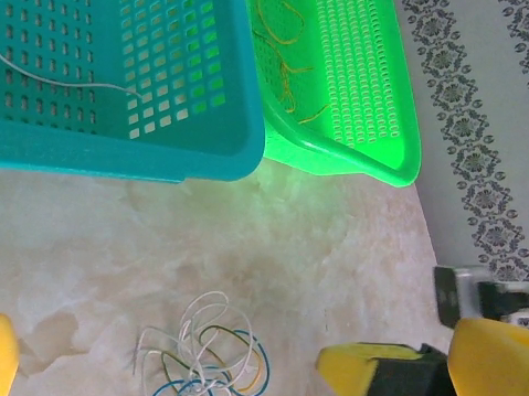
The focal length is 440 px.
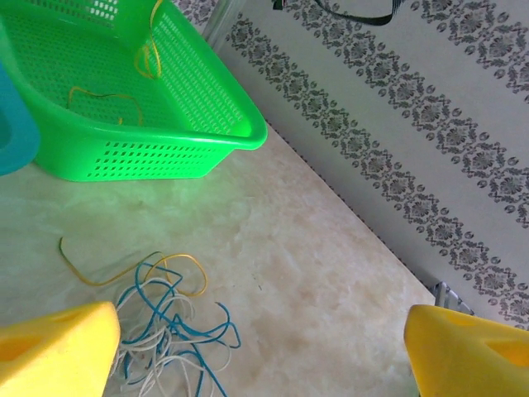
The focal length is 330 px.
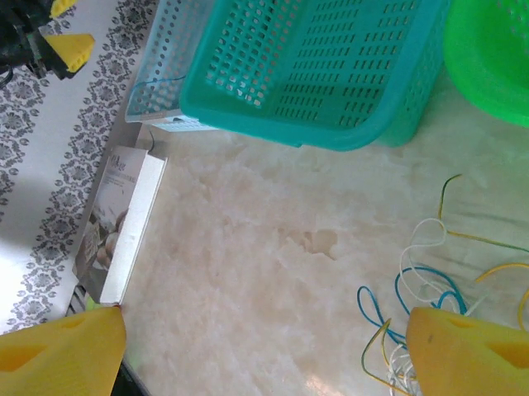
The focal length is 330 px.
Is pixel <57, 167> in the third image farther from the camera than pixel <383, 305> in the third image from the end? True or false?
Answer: true
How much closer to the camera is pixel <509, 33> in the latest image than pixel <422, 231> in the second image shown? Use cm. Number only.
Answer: 43.7
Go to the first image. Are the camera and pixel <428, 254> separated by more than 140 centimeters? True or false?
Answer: false
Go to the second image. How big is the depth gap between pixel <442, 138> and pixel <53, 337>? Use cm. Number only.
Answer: 50.4
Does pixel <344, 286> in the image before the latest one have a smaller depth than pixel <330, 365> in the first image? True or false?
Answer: false
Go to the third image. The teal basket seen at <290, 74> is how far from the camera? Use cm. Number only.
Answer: 40.1
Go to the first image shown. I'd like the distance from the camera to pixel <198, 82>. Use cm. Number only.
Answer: 25.8
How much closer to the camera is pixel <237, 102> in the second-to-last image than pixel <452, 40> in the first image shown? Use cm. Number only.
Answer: 30.8
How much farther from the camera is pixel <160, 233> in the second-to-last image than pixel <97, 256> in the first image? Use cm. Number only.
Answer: 6.1
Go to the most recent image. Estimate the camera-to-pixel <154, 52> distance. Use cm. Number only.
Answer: 55.1
